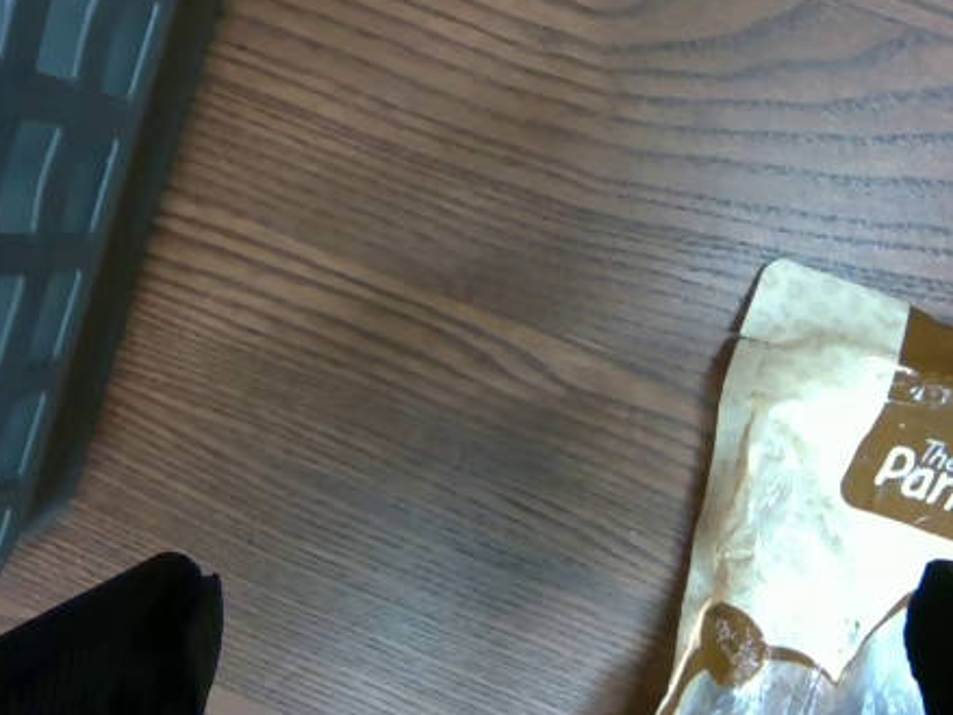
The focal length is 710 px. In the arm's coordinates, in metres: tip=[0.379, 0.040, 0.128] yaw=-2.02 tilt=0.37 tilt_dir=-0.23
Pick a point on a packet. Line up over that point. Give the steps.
Packet: at (921, 444)
Where the gripper would land: (576, 413)
Offset right in the image ~ 0.100 m
Offset up in the image ~ -0.002 m
Image right, in the arm's axes = (cos(yaw), sin(yaw)) = (cos(-2.02), sin(-2.02)) = (-0.434, -0.901)
Image up, in the arm's axes = (-sin(yaw), cos(yaw)) = (0.901, -0.434)
Move = offset right * image right + offset up * image up = 0.100 * (-0.434, -0.901) + (-0.002) * (0.901, -0.434) = (-0.045, -0.089) m
New position = tip + move = (0.379, 0.040) + (-0.045, -0.089) = (0.334, -0.049) m
Distance to move = sqrt((-0.045)**2 + (-0.089)**2) = 0.100 m
Already lined up (within 0.02 m)? 0.100 >= 0.02, so no
